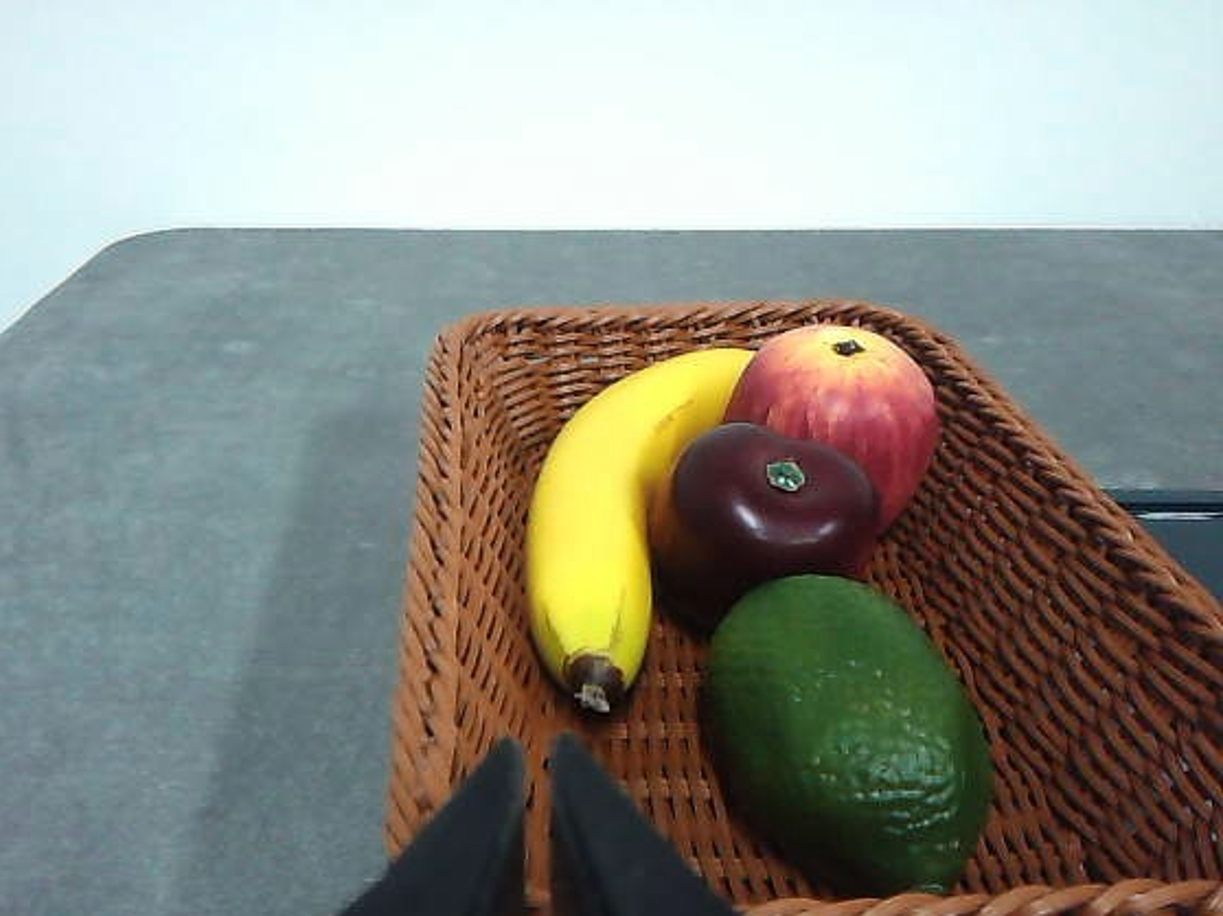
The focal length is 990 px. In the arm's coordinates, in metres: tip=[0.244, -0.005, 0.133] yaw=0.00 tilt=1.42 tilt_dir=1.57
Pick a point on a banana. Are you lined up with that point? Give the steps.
Banana: pixel (599, 516)
Where the gripper would land if it went straight down: below the image
Gap right in the image ≈ 0.016 m
Gap up in the image ≈ 0.166 m
Image right, in the arm's axes = (cos(yaw), sin(yaw)) = (cos(0.00), sin(0.00)) = (1.000, 0.000)
Image up, in the arm's axes = (-sin(yaw), cos(yaw)) = (0.000, 1.000)
Move = gap right * image right + gap up * image up = 0.016 * (1.000, 0.000) + 0.166 * (0.000, 1.000) = (0.016, 0.166) m
Target = tip + move = (0.244, -0.005) + (0.016, 0.166) = (0.260, 0.161) m
Distance to move = sqrt(0.016^2 + 0.166^2) = 0.167 m
Lined up (within 0.02 m)? 0.167 >= 0.02, so no
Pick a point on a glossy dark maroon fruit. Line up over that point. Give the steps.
Glossy dark maroon fruit: pixel (774, 502)
Where the gripper would land if it went straight down: below the image
Gap right in the image ≈ 0.063 m
Gap up in the image ≈ 0.145 m
Image right, in the arm's axes = (cos(yaw), sin(yaw)) = (cos(0.00), sin(0.00)) = (1.000, 0.000)
Image up, in the arm's axes = (-sin(yaw), cos(yaw)) = (0.000, 1.000)
Move = gap right * image right + gap up * image up = 0.063 * (1.000, 0.000) + 0.145 * (0.000, 1.000) = (0.063, 0.145) m
Target = tip + move = (0.244, -0.005) + (0.063, 0.145) = (0.307, 0.140) m
Distance to move = sqrt(0.063^2 + 0.145^2) = 0.158 m
Lined up before moving (within 0.02 m)? 0.158 >= 0.02, so no
